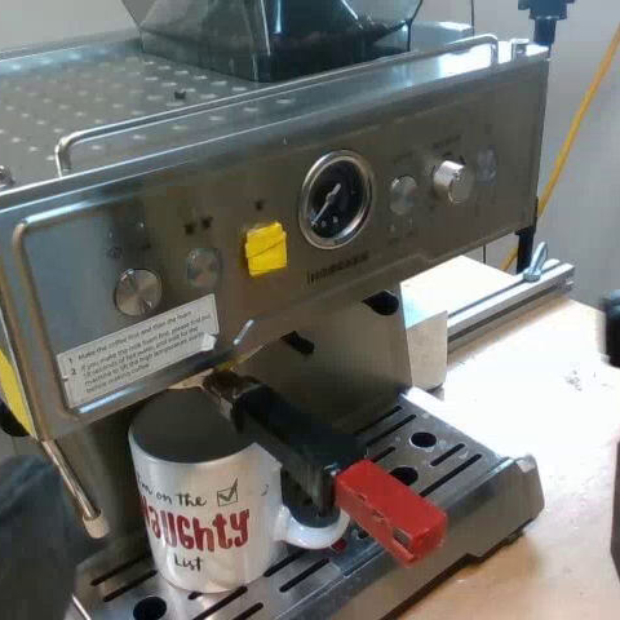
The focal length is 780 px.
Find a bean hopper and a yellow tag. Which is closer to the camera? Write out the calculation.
Bean hopper: at (273, 34), depth: about 38.4 cm
Yellow tag: at (266, 248), depth: about 33.9 cm
Comparison: 33.9 < 38.4
Closer: yellow tag
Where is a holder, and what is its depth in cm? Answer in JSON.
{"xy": [299, 438], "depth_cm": 34.2}
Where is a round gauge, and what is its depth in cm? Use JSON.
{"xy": [337, 198], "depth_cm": 36.2}
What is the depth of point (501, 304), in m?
0.800
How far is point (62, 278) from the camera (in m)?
0.282
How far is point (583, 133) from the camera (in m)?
1.425
